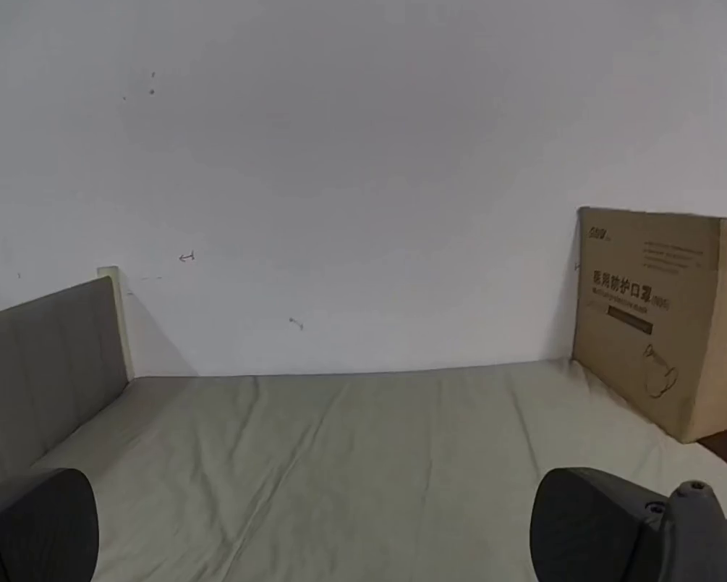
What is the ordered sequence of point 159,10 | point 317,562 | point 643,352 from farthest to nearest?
point 159,10, point 643,352, point 317,562

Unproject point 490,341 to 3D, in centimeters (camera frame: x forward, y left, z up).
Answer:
(128.7, -41.2, -16.1)

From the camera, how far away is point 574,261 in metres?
1.25

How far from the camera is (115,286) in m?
1.15

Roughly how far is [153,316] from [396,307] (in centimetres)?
77.5

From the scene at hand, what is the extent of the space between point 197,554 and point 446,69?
1328 mm

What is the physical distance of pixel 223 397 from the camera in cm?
108.4

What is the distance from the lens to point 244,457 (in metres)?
0.80

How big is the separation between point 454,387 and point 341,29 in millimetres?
1100

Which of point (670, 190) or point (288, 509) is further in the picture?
point (670, 190)

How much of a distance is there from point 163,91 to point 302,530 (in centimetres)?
123.5

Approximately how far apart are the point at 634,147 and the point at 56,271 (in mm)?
2045

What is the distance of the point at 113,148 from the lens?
43.12 inches

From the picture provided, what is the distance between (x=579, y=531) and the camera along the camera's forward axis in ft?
0.23

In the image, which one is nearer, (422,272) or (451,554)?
(451,554)

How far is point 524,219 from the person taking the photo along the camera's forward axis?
122.0cm

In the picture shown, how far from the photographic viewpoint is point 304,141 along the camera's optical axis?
113.7cm

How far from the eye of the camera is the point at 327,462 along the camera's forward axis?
0.79m

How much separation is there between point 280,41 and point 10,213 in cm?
113.3

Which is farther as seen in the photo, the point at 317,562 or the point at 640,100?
the point at 640,100

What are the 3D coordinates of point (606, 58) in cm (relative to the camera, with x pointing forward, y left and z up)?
(111.4, -85.4, 77.3)

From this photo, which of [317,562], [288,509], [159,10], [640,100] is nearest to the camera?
[317,562]

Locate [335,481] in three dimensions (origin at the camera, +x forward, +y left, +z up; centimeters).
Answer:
(72.6, 4.6, -36.1)
